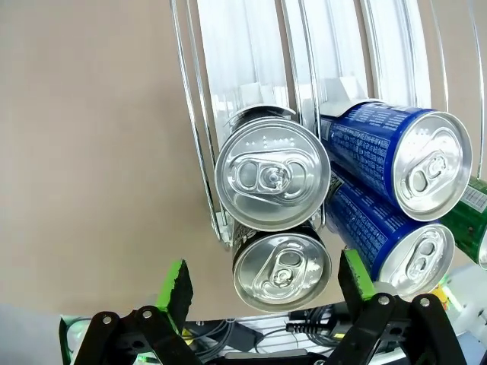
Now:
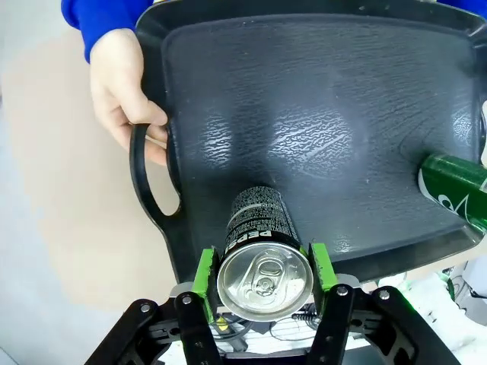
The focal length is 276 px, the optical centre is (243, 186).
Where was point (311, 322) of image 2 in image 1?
[315, 334]
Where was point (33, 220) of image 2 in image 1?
out of view
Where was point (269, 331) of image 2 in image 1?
[254, 348]
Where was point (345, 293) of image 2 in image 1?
on the gripper
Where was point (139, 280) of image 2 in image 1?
[38, 260]
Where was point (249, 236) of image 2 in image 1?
moved
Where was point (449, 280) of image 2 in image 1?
out of view
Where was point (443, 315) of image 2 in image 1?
out of view
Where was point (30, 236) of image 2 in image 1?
out of view
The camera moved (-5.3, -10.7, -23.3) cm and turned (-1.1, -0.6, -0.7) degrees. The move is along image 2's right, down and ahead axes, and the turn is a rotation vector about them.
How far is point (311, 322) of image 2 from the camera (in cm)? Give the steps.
Same point in image 1: (315, 334)
Lens distortion: too large to triangulate
Depth by eye ≈ 72.4 cm
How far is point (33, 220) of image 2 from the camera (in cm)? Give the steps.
Same point in image 1: out of view, so can't triangulate
Depth by eye ≈ 47.3 cm
